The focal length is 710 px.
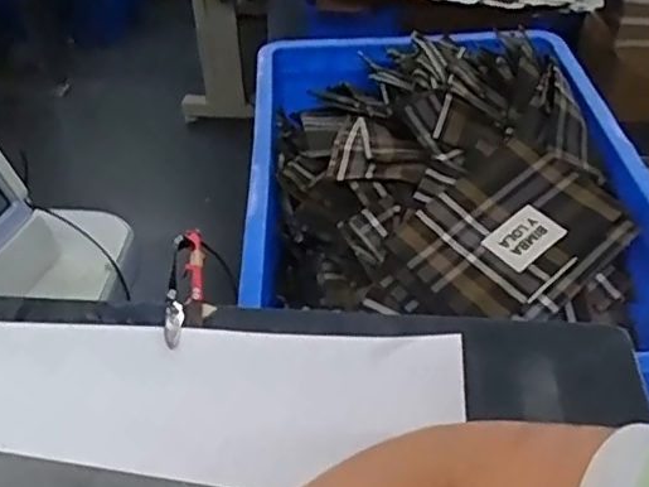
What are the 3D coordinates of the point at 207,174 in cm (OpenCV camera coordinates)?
(-35.1, -20.6, 211.8)

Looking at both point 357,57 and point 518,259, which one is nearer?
point 518,259

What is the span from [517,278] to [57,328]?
34.1 centimetres

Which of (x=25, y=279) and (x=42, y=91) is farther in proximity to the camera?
(x=42, y=91)

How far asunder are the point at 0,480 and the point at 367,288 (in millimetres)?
318

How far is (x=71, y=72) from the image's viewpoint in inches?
85.14

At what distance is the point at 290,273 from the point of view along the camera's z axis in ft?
2.084

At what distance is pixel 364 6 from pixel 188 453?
1132mm

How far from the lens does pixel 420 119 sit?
2.108ft

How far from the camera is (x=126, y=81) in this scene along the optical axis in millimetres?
2012

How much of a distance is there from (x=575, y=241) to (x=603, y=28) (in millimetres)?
1442

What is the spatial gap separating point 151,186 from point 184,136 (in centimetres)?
20.7

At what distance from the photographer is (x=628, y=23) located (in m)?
1.777

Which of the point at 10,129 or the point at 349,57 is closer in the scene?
the point at 349,57

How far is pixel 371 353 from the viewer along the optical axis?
39.7 cm

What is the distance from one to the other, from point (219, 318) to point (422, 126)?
312 mm

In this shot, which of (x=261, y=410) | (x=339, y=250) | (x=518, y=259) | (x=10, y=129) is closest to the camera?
(x=261, y=410)

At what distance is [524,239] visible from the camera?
570 millimetres

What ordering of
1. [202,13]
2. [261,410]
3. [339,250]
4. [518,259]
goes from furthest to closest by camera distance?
[202,13], [339,250], [518,259], [261,410]

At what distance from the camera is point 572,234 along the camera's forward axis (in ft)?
1.881

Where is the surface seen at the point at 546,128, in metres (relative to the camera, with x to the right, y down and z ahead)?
(0.201, -0.104, 0.637)

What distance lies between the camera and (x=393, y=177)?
623 millimetres

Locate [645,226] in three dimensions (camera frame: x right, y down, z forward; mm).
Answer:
(259, -14, 567)
